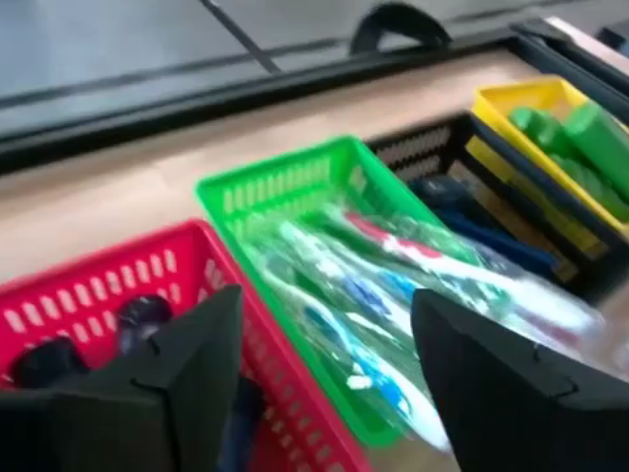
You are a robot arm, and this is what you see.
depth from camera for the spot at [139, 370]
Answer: 6.3cm
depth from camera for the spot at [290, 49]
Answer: 222.4cm
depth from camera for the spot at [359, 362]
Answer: 17.6cm
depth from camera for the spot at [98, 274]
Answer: 18.5cm
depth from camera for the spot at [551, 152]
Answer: 32.9cm
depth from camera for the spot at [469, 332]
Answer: 8.0cm
